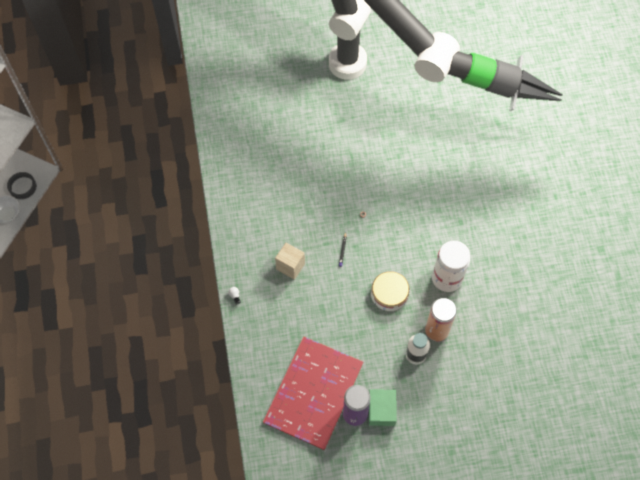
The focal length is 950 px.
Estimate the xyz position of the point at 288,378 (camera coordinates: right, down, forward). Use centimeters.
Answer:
(-6.8, 29.8, 203.6)

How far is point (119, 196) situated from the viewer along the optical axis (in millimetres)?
3241

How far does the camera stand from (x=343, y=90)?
2358mm

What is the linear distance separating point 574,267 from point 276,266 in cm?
67.9

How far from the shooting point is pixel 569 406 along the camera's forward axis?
2.02 metres

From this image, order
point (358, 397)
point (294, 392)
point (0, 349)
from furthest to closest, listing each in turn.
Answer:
point (0, 349), point (294, 392), point (358, 397)

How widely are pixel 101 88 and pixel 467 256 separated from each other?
6.165ft

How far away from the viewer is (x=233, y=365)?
2.06 metres

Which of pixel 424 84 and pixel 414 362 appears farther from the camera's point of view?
pixel 424 84

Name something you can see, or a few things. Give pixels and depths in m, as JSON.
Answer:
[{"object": "can", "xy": [356, 405], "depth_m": 1.887}]

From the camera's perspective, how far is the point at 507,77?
2024mm

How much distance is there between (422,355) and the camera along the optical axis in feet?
6.59

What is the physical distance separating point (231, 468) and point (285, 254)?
1.02m

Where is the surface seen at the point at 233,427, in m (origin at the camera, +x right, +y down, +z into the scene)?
(-0.266, 0.576, 2.907)

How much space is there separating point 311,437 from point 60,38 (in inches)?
72.42

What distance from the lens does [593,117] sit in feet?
7.62

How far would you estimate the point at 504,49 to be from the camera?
7.904ft

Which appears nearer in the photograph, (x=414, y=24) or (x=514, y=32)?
(x=414, y=24)
